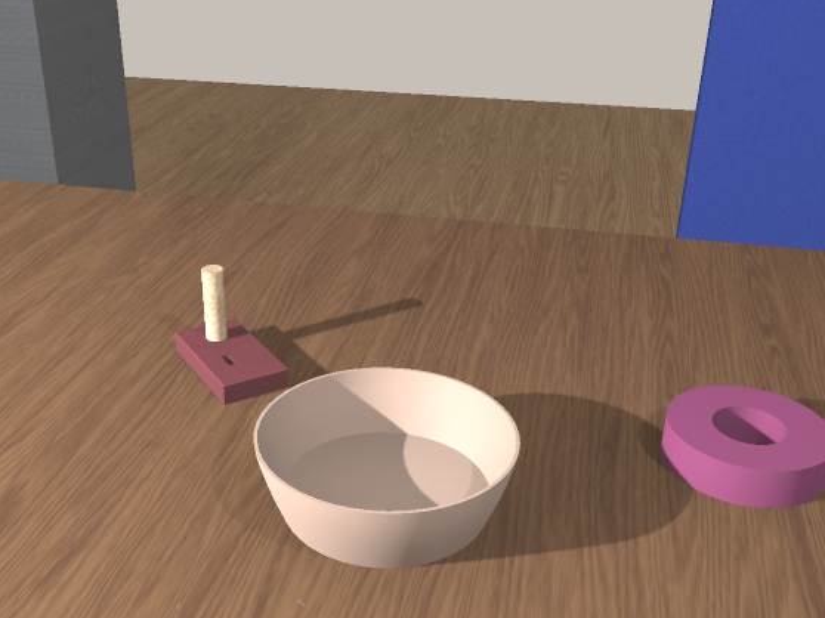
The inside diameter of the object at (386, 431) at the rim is 10.7 cm.
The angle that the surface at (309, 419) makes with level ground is 72°.
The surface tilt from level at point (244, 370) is 0°.
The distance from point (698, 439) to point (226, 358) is 23.7 cm.
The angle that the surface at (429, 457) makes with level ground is 0°.
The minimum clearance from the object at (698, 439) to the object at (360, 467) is 7.8 cm.
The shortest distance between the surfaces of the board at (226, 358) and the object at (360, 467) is 5.6 cm.
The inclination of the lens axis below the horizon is 26°.
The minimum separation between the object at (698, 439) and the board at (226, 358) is 18.5 cm.
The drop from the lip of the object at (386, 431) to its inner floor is 2.9 cm.
